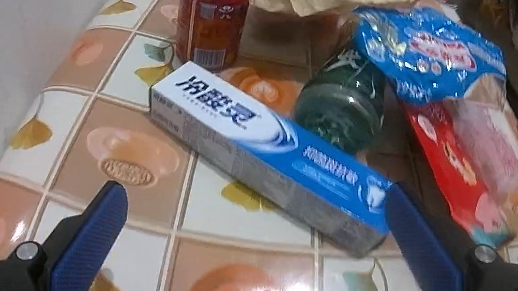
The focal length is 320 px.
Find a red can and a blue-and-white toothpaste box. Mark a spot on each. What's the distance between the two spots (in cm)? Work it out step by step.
Red can: at (212, 17), depth ≈ 26.3 cm
Blue-and-white toothpaste box: at (267, 154), depth ≈ 20.9 cm
Offset in the image plane ≈ 11.5 cm
Depth offset = 26.3 - 20.9 = 5.4 cm
Distance = sqrt(offset in the image plane^2 + depth offset^2) = sqrt(11.5^2 + 5.4^2) = 12.7 cm
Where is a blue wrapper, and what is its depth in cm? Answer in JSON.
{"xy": [428, 50], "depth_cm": 24.7}
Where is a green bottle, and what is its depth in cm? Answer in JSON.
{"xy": [342, 103], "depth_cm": 22.0}
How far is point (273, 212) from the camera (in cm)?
21.5
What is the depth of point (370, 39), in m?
0.24
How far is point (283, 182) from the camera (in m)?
0.20
